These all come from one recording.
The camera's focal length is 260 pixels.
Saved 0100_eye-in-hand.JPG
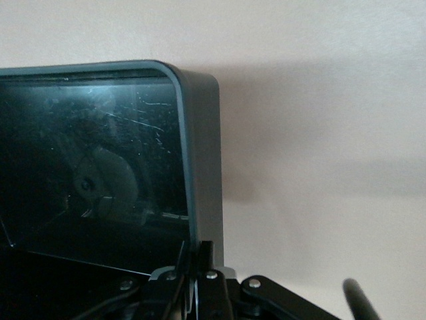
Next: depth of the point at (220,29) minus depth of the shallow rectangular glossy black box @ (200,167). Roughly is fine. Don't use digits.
Nine centimetres
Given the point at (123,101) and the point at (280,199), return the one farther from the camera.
The point at (280,199)
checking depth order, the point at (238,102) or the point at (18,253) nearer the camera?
The point at (238,102)
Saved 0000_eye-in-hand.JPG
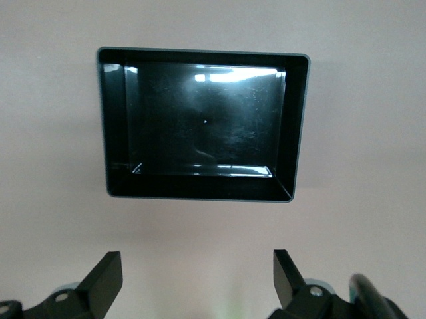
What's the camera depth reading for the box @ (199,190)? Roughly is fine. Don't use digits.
Forty-eight centimetres
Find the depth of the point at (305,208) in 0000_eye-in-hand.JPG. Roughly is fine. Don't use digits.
Fifty-six centimetres
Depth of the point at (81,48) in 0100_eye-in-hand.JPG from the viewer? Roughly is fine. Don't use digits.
Twenty-eight centimetres
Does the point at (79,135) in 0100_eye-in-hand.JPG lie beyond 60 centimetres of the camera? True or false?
False
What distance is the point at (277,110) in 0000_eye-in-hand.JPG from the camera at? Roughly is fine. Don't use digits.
Fifty centimetres
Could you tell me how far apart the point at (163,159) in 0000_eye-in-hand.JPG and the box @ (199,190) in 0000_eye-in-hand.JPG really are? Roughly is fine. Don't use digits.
Eleven centimetres
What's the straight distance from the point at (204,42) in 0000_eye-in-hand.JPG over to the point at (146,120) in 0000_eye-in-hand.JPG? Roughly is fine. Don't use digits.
Eighteen centimetres
